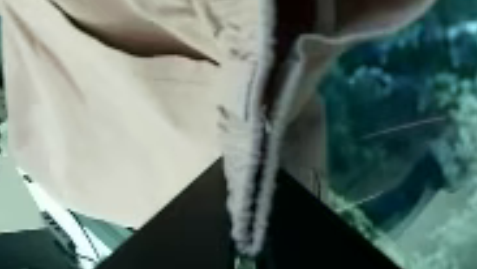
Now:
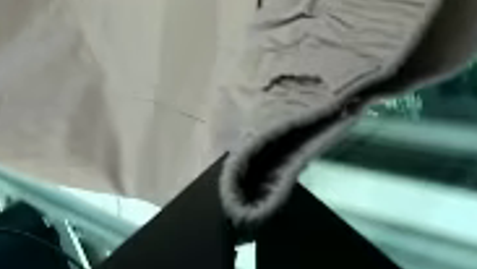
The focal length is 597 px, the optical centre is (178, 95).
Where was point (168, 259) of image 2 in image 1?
on the gripper
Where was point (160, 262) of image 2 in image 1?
on the gripper
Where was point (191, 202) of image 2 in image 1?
on the gripper
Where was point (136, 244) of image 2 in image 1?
on the gripper
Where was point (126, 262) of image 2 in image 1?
on the gripper
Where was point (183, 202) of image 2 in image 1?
on the gripper
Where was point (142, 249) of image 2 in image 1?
on the gripper
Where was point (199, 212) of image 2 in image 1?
on the gripper
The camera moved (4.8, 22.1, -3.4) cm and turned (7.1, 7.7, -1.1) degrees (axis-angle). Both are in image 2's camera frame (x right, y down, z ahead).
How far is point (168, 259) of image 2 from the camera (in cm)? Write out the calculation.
Same point in image 1: it moves with the camera, so can't triangulate
Depth ≈ 10.5 cm
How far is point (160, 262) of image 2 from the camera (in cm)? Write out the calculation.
Same point in image 1: it moves with the camera, so can't triangulate
Depth ≈ 10.4 cm
